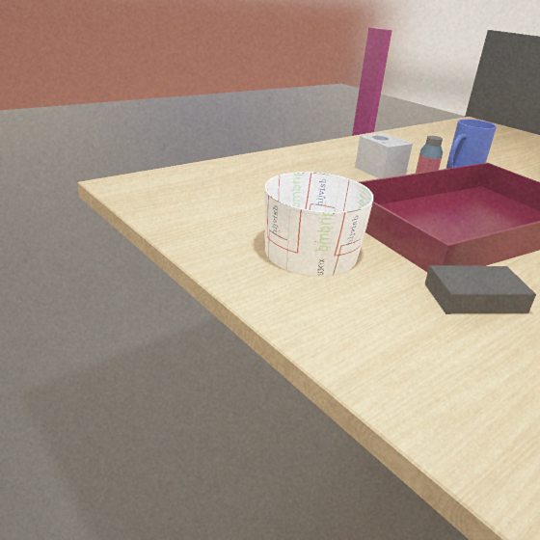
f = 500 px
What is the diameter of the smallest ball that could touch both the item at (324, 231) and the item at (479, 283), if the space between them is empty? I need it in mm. 93
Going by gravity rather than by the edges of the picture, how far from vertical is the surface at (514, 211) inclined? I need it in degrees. 90
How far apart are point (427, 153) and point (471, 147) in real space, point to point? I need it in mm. 90
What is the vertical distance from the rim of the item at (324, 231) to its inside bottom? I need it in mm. 87
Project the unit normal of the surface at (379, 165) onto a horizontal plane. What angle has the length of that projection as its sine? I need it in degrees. 89
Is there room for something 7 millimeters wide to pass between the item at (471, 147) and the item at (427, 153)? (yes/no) yes
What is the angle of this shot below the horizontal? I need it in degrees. 30
